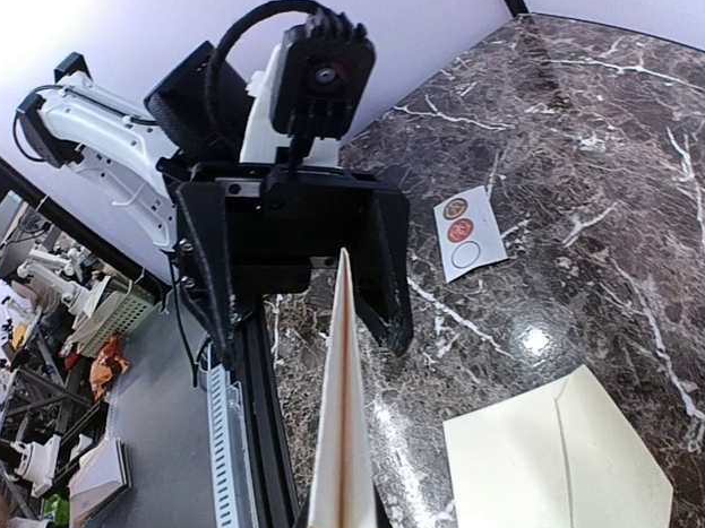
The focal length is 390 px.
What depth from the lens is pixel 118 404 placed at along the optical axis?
67.8cm

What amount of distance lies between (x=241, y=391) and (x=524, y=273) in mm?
368

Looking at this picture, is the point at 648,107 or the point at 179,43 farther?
the point at 179,43

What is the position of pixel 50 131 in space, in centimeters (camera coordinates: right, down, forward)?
(-31.6, -14.1, 30.5)

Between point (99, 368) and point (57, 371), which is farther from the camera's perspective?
point (57, 371)

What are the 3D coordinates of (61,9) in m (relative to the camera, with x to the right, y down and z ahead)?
(-0.505, -0.450, 0.442)

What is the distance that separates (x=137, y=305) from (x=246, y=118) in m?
0.749

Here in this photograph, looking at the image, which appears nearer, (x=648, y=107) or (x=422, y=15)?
(x=648, y=107)

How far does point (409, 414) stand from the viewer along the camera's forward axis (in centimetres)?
32.1

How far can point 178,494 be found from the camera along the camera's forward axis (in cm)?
42.2

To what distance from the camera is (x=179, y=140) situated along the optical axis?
0.242m

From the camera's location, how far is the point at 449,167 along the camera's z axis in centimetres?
48.2

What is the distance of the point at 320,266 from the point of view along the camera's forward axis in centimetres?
21.9

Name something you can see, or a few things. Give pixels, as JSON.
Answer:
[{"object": "letter", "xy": [343, 425]}]

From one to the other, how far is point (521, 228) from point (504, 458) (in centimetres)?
21.9

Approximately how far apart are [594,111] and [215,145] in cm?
42.0

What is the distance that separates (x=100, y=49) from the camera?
50.8 cm

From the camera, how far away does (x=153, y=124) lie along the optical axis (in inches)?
11.66
